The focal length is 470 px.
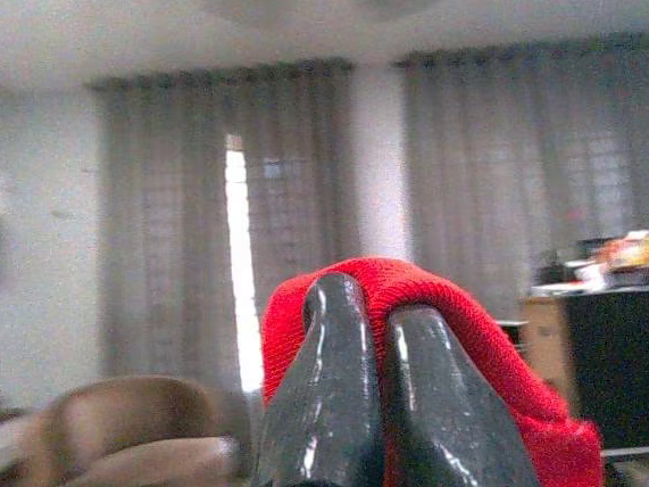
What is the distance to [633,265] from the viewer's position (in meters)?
1.023

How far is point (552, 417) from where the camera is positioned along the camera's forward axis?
0.305 ft

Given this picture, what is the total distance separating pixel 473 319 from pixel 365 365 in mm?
32

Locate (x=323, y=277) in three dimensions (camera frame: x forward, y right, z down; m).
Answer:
(0.096, 0.000, 0.007)

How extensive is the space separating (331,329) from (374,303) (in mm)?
15

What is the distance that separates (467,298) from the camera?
9.2 cm

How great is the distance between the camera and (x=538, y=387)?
0.096m

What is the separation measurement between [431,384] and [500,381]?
0.034 m

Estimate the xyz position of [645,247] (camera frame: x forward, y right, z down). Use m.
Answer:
(1.024, 0.724, 0.009)

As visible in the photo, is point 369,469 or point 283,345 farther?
point 283,345

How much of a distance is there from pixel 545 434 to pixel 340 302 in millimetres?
51

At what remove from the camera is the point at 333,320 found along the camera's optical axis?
7.6 cm

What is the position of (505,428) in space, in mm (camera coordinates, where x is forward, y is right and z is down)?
(60, 24, 24)

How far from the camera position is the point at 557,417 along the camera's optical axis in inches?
3.68

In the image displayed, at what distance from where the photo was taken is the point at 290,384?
0.066 metres

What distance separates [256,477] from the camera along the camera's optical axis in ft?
0.194

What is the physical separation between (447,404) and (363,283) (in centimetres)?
3.6

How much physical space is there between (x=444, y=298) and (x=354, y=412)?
35mm

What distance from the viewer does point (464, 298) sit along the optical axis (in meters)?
0.090
